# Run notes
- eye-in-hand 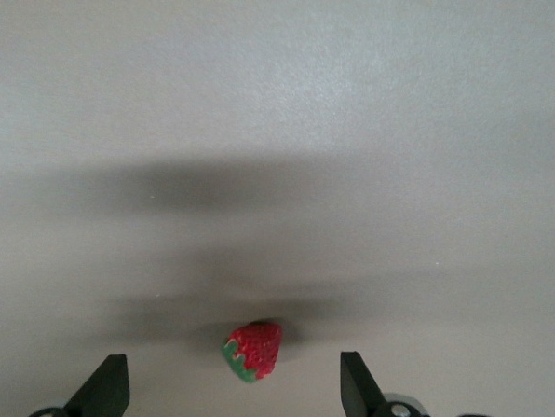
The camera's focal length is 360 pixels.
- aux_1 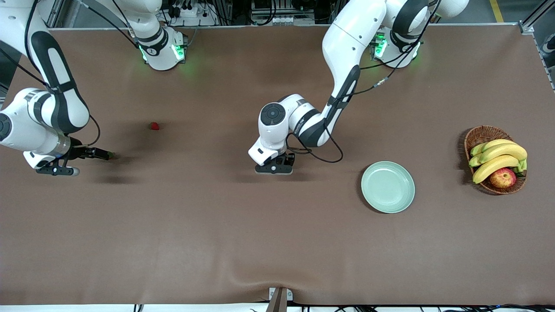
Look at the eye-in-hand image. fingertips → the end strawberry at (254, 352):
4.1 cm
